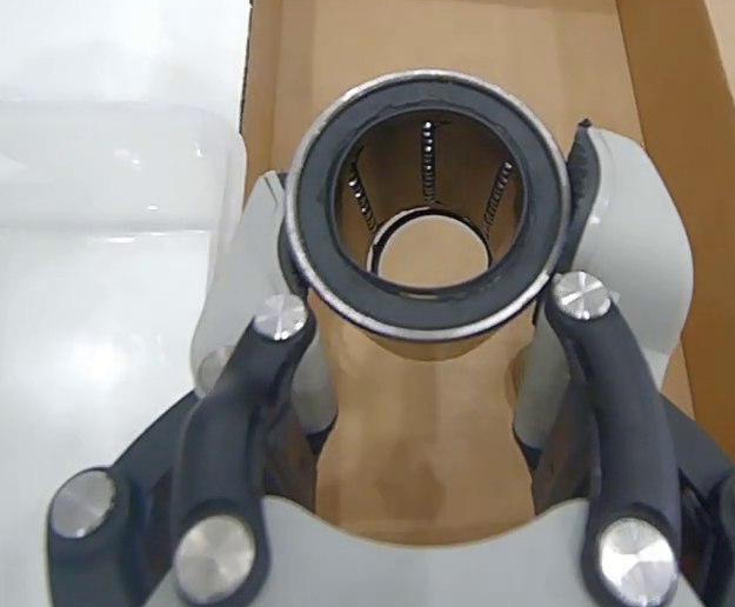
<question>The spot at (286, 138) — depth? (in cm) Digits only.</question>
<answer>27.6</answer>
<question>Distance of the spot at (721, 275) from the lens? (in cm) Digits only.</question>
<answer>23.9</answer>
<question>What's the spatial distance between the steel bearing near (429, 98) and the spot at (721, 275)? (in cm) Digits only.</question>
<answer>20.2</answer>
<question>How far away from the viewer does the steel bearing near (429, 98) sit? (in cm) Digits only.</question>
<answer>10.5</answer>
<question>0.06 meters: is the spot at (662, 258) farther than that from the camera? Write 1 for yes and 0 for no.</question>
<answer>1</answer>
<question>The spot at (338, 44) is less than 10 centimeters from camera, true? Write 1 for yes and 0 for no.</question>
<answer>0</answer>
